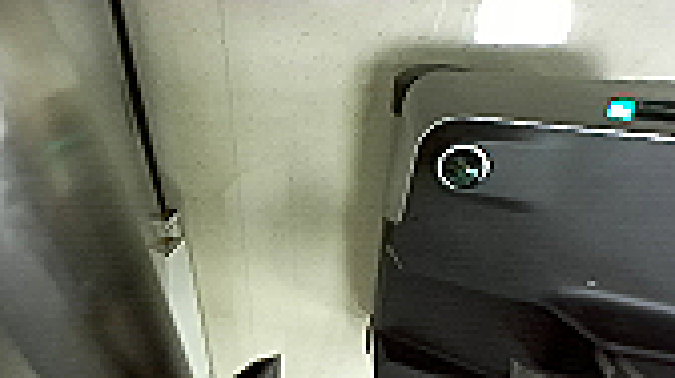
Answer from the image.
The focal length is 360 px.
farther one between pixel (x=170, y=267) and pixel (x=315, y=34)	pixel (x=170, y=267)
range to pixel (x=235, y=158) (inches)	30.6
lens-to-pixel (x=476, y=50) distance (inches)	23.0
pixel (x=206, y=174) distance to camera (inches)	31.9
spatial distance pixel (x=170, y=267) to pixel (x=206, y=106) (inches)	13.3
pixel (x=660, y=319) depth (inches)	16.1
